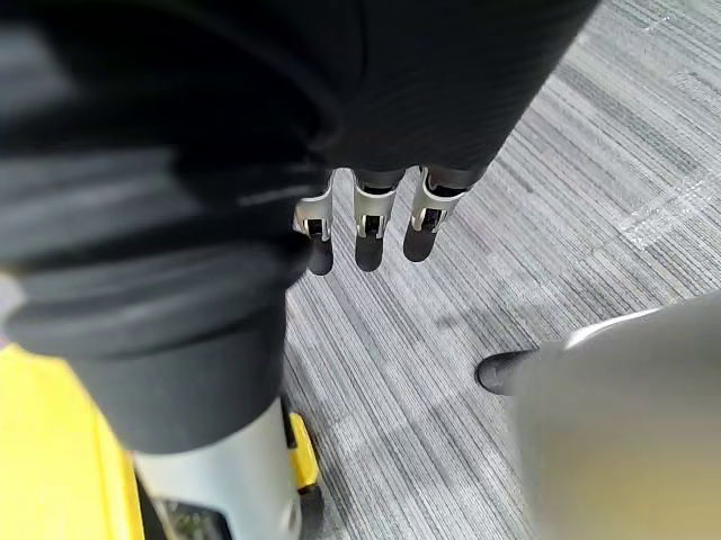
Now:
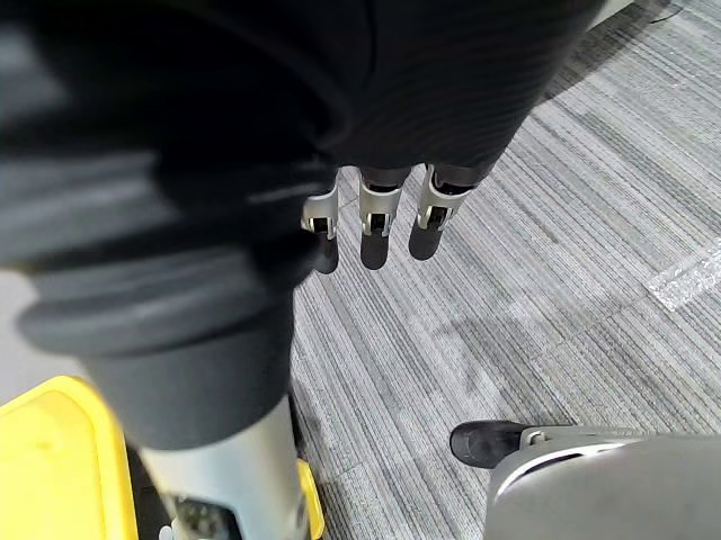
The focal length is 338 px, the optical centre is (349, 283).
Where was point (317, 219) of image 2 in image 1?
on the gripper
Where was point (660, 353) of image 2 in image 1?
[630, 291]
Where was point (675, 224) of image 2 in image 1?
[645, 166]
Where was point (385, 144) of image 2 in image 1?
on the gripper
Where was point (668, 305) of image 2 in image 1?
[638, 244]
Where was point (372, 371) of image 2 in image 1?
[358, 328]
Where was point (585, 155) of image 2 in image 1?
[558, 104]
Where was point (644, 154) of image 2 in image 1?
[616, 100]
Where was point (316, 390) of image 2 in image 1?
[306, 350]
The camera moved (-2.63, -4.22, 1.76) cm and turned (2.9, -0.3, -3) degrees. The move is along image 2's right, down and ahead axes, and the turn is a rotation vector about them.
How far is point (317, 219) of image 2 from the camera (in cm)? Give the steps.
Match in image 1: it moves with the camera, so can't triangulate
Depth ≈ 13.5 cm
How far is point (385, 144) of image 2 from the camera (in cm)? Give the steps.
Match in image 1: it moves with the camera, so can't triangulate
Depth ≈ 6.9 cm
